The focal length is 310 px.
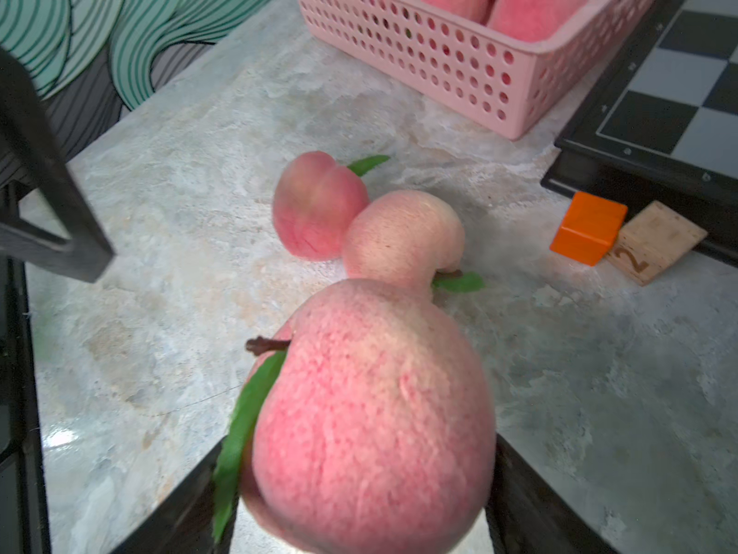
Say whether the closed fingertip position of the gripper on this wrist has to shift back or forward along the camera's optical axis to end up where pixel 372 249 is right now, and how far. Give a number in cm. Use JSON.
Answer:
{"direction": "forward", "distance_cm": 8.4}

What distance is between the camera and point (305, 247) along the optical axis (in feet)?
0.706

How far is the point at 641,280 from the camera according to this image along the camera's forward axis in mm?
198

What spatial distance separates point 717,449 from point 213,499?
0.234 m

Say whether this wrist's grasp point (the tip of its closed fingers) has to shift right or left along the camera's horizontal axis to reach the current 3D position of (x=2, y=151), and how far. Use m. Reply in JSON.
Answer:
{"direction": "left", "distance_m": 0.133}

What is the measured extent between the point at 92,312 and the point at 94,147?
0.876ft

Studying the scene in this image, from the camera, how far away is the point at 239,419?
0.268ft

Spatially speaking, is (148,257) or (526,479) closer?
(526,479)

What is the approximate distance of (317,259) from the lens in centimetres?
22.5

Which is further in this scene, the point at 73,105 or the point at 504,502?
the point at 73,105

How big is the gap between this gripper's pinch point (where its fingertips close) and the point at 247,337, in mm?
186

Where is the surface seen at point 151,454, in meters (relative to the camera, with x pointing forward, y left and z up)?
(0.236, 0.170, -0.129)

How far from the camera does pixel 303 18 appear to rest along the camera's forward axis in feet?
1.252

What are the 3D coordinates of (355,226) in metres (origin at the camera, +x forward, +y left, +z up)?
(0.194, 0.009, 0.029)

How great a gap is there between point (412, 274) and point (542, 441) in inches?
4.56

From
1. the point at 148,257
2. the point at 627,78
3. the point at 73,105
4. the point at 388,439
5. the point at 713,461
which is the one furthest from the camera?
the point at 73,105

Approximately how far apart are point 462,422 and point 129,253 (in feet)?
1.276

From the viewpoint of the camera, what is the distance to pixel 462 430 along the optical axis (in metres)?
0.074

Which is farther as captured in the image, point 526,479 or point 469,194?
point 469,194

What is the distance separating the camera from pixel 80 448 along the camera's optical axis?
0.253 metres

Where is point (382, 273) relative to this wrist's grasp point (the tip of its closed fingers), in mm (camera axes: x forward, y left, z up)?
(80, -11, 52)

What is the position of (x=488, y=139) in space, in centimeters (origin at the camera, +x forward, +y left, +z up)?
(27.4, -10.3, 11.2)

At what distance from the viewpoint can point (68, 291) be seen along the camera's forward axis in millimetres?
332

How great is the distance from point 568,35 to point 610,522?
0.829ft

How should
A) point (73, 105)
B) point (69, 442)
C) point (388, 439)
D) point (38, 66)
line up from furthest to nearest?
1. point (73, 105)
2. point (38, 66)
3. point (69, 442)
4. point (388, 439)

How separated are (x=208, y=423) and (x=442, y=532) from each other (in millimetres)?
222

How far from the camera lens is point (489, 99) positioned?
25.0 cm
